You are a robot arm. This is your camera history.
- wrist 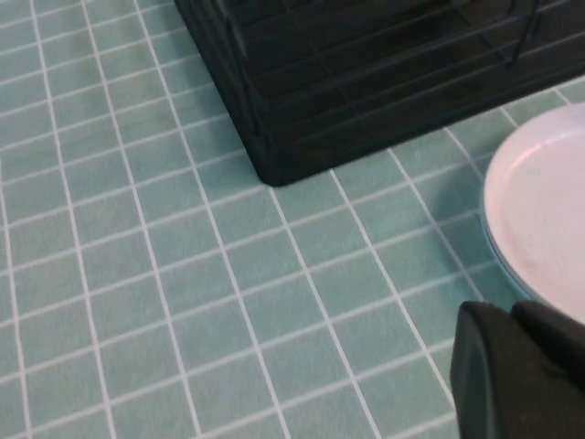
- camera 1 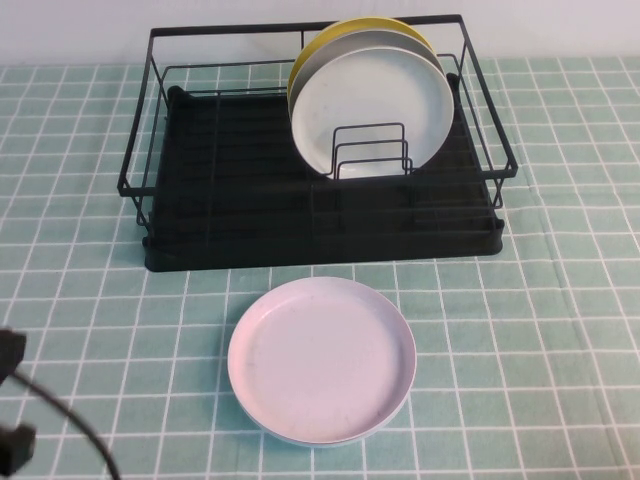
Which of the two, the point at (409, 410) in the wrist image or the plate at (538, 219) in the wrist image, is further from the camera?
plate at (538, 219) in the wrist image
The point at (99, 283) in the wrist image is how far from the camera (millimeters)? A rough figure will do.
398
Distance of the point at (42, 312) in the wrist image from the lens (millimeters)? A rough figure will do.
392
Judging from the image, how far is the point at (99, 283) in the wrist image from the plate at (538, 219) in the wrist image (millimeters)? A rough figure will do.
309
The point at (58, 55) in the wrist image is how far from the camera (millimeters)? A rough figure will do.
543
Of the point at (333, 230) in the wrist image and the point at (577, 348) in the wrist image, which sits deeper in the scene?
point at (333, 230) in the wrist image
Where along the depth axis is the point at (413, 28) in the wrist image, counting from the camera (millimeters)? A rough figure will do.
458
